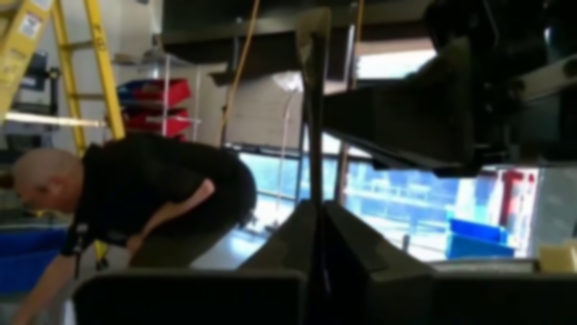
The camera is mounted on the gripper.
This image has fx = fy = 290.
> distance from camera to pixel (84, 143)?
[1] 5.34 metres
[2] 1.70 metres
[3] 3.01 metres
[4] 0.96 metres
2
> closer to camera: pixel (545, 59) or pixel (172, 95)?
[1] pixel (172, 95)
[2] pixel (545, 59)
2
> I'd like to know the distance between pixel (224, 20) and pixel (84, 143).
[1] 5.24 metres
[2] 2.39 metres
2
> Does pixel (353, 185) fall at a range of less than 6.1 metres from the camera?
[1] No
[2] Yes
2
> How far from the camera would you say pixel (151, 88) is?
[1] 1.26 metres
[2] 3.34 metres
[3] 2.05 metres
2
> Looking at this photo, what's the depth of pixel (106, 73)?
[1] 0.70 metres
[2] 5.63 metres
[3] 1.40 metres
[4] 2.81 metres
3
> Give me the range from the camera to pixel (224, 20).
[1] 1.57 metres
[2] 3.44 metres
2
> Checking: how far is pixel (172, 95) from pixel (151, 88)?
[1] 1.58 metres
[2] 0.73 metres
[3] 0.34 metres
3
